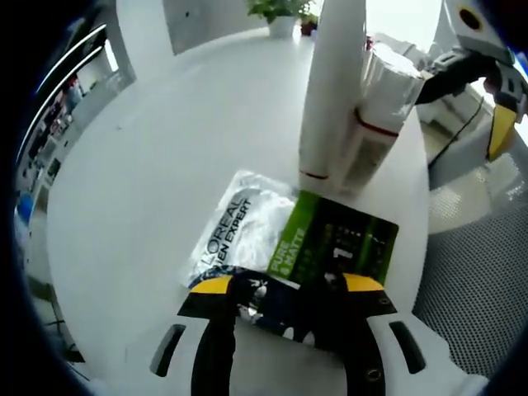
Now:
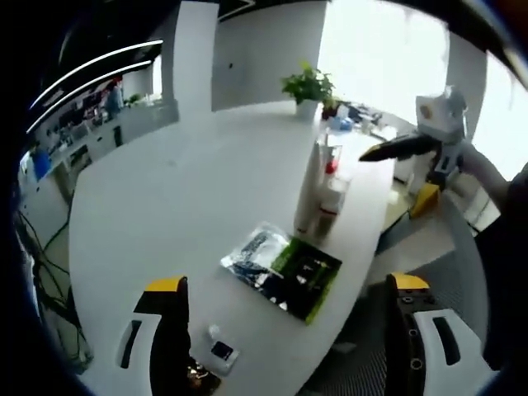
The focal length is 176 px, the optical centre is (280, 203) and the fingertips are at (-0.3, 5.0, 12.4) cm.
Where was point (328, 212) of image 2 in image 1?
[380, 130]
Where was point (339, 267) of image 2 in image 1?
[395, 239]
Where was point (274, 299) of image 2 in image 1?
[290, 333]
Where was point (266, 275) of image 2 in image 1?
[263, 289]
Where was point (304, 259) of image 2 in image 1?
[332, 235]
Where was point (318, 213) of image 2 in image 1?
[355, 135]
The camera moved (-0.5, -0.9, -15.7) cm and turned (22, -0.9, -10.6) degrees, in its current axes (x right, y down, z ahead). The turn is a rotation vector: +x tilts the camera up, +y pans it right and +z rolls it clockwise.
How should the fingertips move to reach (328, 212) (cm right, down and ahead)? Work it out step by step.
Match in image 1: (380, 130)
Lens distortion: too large to triangulate
Estimated depth ≈ 24.2 cm
Right of the camera ≈ 6.8 cm
Down from the camera ≈ 1.3 cm
Offset = (right, down, depth) - fingertips = (6.8, 1.3, 24.2) - (-0.3, 5.0, 12.4) = (7.1, -3.7, 11.8) cm
Between the fingers? no
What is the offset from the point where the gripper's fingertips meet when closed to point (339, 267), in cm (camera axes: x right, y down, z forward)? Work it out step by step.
Match in image 1: (395, 239)
Lens distortion: large, but it has little effect on this depth
Without the rotation = (395, 239) rotated by (-22, 0.9, 10.6) degrees = (406, 348)
Parallax in y = 348 - 267 = 81 px
Pixels from centre = 348 - 203 = 145 px
Depth = (focal length * move down - pixels from centre * move ahead) / parallax = (176 * (-0.9) - 145 * (-15.7)) / 81 = (-158.4 - (-2276.5)) / 81 = 2118.1 / 81 = 26.1 cm
Right of the camera ≈ 9.6 cm
Down from the camera ≈ 10.5 cm
Offset = (right, down, depth) - fingertips = (9.6, 10.5, 26.1) - (-0.3, 5.0, 12.4) = (9.9, 5.5, 13.7) cm
Between the fingers? no
